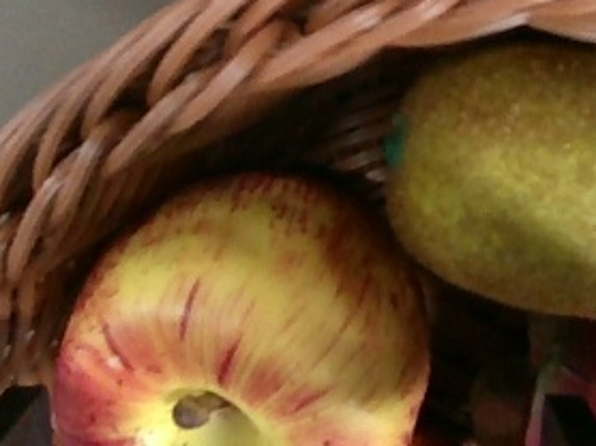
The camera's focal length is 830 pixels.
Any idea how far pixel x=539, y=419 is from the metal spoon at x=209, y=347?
not in frame
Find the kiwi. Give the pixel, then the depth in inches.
x=584, y=179, 4.7 in
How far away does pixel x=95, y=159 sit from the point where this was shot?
5.1 in
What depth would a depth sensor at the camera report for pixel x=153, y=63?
4.8 in
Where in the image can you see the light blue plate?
no light blue plate in view
